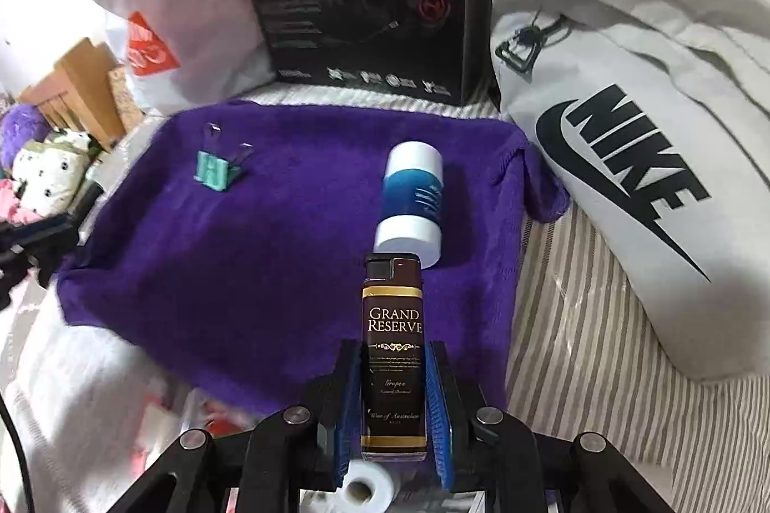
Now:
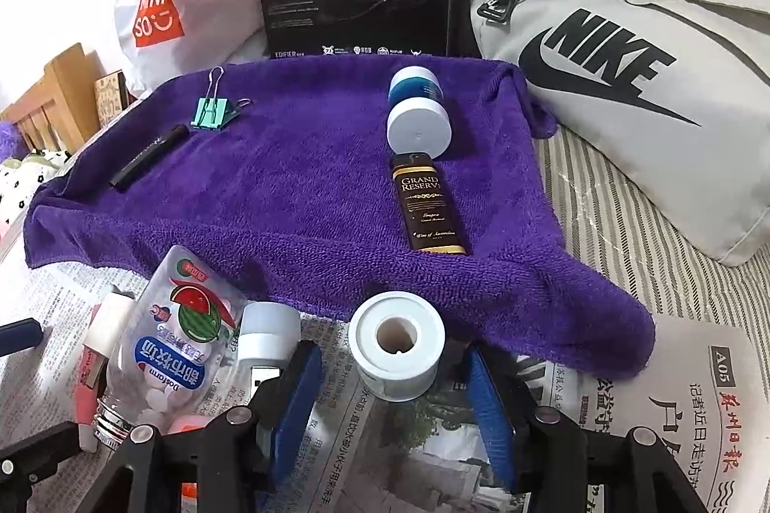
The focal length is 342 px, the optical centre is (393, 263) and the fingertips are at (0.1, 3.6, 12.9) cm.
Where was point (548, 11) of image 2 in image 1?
[577, 73]
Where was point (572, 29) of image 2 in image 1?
[600, 110]
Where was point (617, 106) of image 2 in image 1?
[629, 220]
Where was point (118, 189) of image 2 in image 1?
[135, 253]
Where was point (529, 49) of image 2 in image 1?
[549, 117]
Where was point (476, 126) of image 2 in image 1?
[477, 207]
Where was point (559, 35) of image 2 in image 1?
[584, 112]
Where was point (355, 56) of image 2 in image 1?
[358, 103]
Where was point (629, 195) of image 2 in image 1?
[622, 304]
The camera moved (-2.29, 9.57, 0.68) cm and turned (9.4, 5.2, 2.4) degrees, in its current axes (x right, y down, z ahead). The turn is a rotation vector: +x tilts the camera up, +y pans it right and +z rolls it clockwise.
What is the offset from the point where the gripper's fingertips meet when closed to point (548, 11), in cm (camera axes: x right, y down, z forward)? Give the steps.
Same point in image 1: (577, 73)
Lens distortion: too large to triangulate
Estimated depth ~ 18.1 cm
Right of the camera ~ 11.5 cm
Down from the camera ~ -18.6 cm
Offset = (right, down, depth) - fingertips = (11.5, -18.6, 18.1) - (0.1, 3.6, 12.9) = (11.4, -22.2, 5.2) cm
Is that point where the fingertips would close? no
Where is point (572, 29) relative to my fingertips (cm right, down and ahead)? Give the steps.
Same point in image 1: (600, 110)
Lens distortion: too large to triangulate
Estimated depth ~ 16.8 cm
Right of the camera ~ 12.2 cm
Down from the camera ~ -15.9 cm
Offset = (right, down, depth) - fingertips = (12.2, -15.9, 16.8) - (0.1, 3.6, 12.9) = (12.1, -19.5, 3.9) cm
Is that point where the fingertips would close? no
